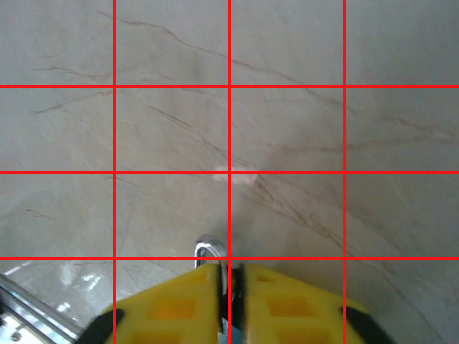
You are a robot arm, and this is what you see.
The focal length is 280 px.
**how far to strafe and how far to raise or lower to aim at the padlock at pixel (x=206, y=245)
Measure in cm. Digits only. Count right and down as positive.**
(-0.8, -0.6)

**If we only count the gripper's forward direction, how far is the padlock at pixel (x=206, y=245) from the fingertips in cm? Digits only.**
1.0

